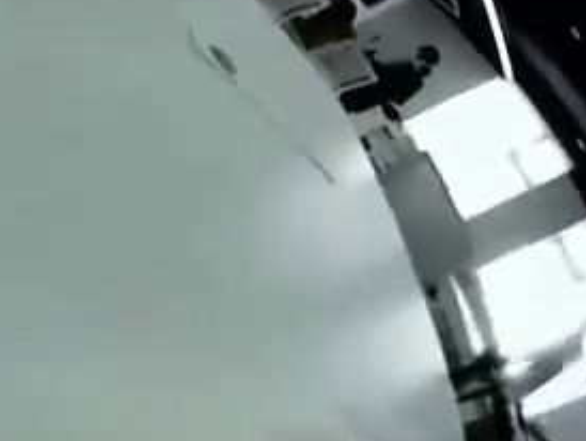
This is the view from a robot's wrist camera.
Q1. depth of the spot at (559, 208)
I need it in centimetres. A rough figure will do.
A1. 445

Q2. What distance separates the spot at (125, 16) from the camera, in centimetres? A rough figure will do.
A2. 31

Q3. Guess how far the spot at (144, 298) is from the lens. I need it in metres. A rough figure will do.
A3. 0.18

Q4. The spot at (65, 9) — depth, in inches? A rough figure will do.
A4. 9

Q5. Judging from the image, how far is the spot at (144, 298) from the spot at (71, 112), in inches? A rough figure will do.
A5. 4

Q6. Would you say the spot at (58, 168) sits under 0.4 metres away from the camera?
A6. yes

